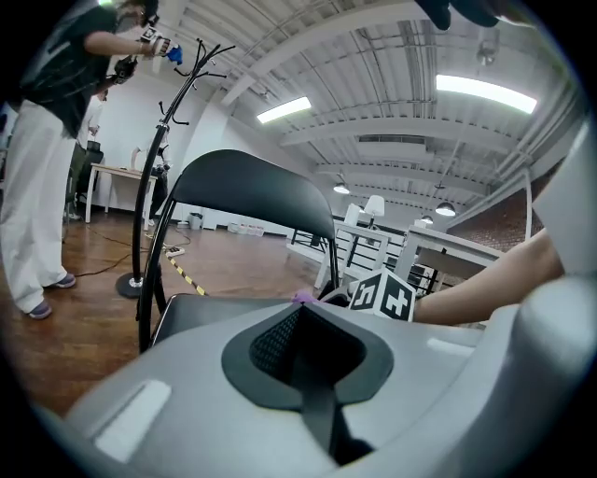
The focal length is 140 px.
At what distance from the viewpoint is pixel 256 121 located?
9.201 feet

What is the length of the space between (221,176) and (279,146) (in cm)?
397.1

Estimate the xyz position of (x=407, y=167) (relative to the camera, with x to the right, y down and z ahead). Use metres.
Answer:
(2.991, -1.886, 3.111)

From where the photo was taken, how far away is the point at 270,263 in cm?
185.4

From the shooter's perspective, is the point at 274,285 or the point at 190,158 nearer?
the point at 274,285

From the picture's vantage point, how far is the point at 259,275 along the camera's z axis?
1.41 meters

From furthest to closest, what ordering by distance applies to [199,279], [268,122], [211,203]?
[268,122] → [199,279] → [211,203]

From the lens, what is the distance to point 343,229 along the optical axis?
1.38 m

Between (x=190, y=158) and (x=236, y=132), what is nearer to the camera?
(x=190, y=158)

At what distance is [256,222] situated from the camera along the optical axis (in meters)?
3.67

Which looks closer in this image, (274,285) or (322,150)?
(274,285)

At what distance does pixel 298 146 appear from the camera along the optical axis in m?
3.77

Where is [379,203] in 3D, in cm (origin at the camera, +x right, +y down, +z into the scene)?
(81.5, -32.2, 130.3)

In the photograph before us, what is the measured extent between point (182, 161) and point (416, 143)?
4.46 metres

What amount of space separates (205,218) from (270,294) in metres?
2.37

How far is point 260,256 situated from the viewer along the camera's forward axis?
2.06 meters

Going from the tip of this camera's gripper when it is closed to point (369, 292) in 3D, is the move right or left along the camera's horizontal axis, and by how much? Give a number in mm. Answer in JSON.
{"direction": "right", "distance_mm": 80}

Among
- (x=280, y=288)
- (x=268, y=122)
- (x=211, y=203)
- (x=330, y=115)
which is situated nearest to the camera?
(x=211, y=203)

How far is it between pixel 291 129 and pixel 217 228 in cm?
305.4

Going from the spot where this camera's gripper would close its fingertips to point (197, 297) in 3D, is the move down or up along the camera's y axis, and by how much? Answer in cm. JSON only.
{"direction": "down", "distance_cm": 9.3}

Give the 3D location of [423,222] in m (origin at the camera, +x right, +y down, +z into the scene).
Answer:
(0.723, -0.076, 0.665)

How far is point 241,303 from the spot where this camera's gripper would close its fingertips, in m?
0.27

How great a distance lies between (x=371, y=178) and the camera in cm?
426.6

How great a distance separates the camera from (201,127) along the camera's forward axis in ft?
6.44

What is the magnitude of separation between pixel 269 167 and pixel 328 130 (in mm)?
3139

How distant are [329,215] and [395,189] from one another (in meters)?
5.32

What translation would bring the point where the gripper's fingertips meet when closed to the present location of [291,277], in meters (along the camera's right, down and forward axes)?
(-0.096, 0.439, 1.493)
